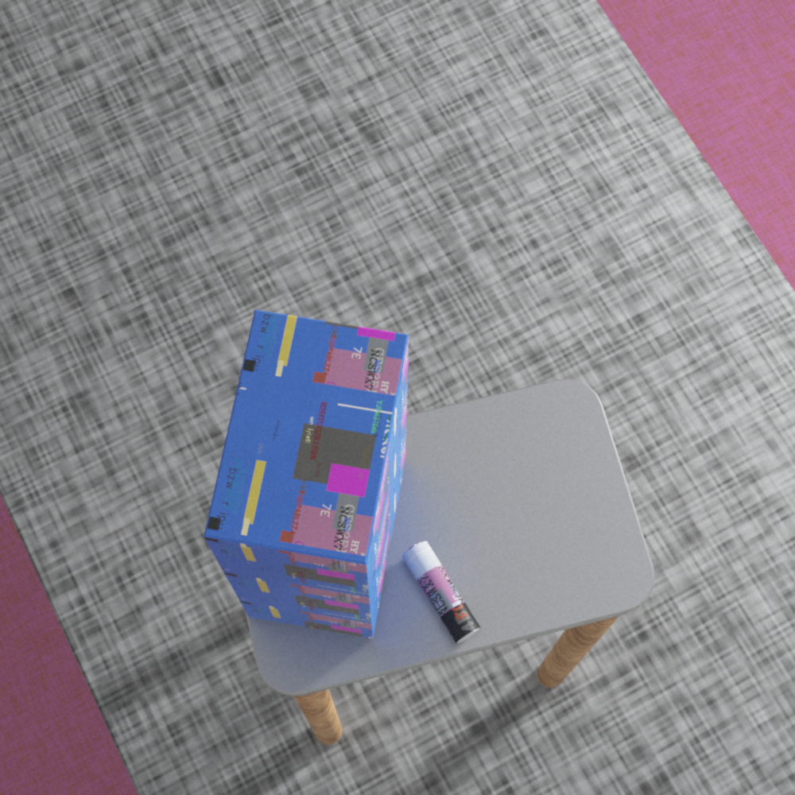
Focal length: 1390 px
<question>Say whether the surface at [486, 101] is located less than 2000 mm from the camera that shot this.</question>
<answer>Yes.</answer>
<question>i need the depth for the battery seen at [440, 591]
Reply in plain English.</question>
<answer>From where the picture was taken, the battery seen at [440, 591] is about 667 mm away.</answer>
<question>Which has more distance from the camera: the surface at [557, 681] or the box seen at [312, 472]? Reply in plain English.</question>
<answer>Of the pair the box seen at [312, 472] and the surface at [557, 681], the one farther out is the surface at [557, 681].</answer>
